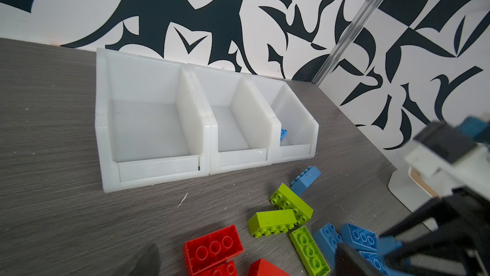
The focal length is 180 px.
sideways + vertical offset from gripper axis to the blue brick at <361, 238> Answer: Right: 20.2 cm; down: 17.7 cm.
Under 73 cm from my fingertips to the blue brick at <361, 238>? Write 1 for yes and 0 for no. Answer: 1
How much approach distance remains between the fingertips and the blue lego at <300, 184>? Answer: Approx. 20.5 cm.
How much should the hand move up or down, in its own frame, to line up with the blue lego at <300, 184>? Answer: Down: 11.1 cm.
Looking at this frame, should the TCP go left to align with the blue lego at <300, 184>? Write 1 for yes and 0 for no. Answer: 0
